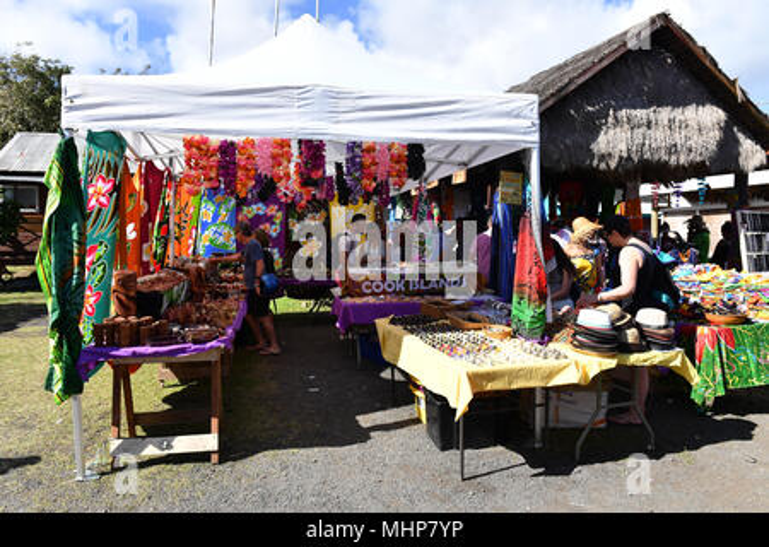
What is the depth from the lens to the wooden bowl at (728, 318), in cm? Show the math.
Edges: (705, 318), (746, 320)
Actual size parallel to the image plane ≈ 36.1 cm
Apparent size = √((746 − 705)² + (320 − 318)²) = 41 px
Focal length ≈ 490 px
Depth = focal length × actual size ÷ apparent size = 490 × 36.1 ÷ 41 = 431.4 cm
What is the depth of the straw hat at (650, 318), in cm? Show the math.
Edges: (635, 317), (669, 321)
Actual size parallel to the image plane ≈ 24.6 cm
Apparent size = √((669 − 635)² + (321 − 317)²) = 34 px
Depth = focal length × actual size ÷ apparent size = 490 × 24.6 ÷ 34 = 354.5 cm
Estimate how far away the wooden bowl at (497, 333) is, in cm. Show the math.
Edges: (483, 330), (512, 333)
Actual size parallel to the image plane ≈ 23.2 cm
Apparent size = √((512 − 483)² + (333 − 330)²) = 29 px
Depth = focal length × actual size ÷ apparent size = 490 × 23.2 ÷ 29 = 392.0 cm
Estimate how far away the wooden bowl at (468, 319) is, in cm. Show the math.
Edges: (447, 320), (491, 323)
Actual size parallel to the image plane ≈ 37.8 cm
Apparent size = √((491 − 447)² + (323 − 320)²) = 44 px
Depth = focal length × actual size ÷ apparent size = 490 × 37.8 ÷ 44 = 421.0 cm
